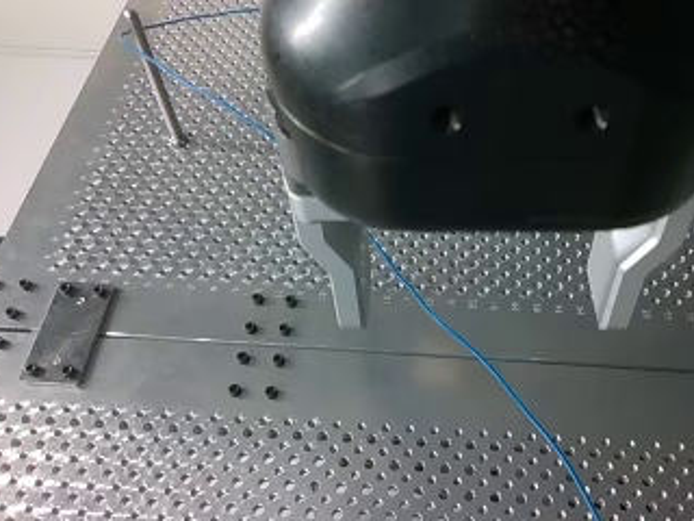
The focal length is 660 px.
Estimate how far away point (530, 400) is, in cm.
55.6
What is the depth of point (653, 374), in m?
0.573
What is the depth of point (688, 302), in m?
0.615
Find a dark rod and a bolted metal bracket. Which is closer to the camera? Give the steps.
Dark rod: pixel (161, 92), depth ≈ 65.0 cm
Bolted metal bracket: pixel (57, 361), depth ≈ 55.6 cm
Compare the depths: 55.6 < 65.0
Answer: bolted metal bracket
